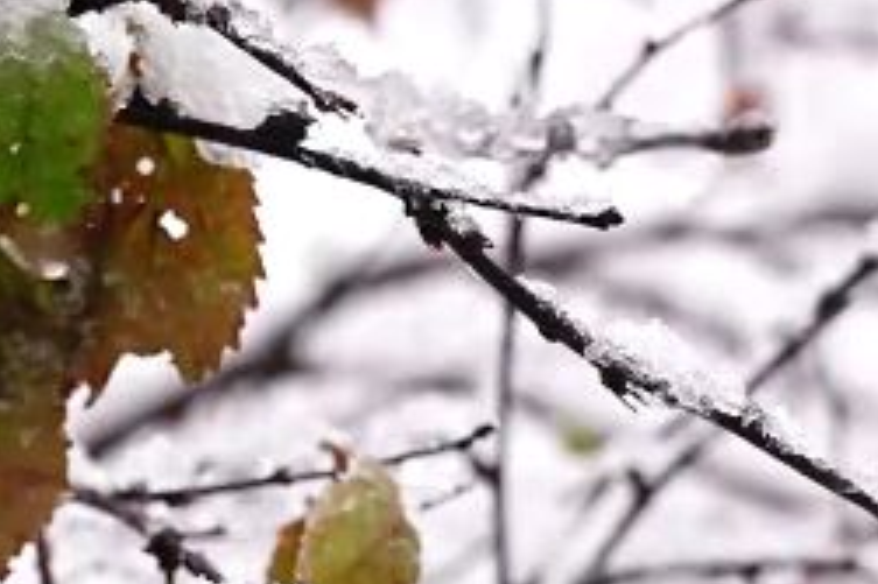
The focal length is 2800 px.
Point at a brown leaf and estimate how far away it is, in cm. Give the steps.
Position in the image: (173, 257)
Edges: (180, 138), (180, 372)
Span in pixels = 372 - 138 = 234 px
Physical span ≈ 2.2 cm
Distance from the camera = focal length * physical span / span in pixels = 2800 * 2.2 / 234 = 26.3 cm
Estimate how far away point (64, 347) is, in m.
0.262
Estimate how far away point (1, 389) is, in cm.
26.0
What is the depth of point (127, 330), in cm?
26.6
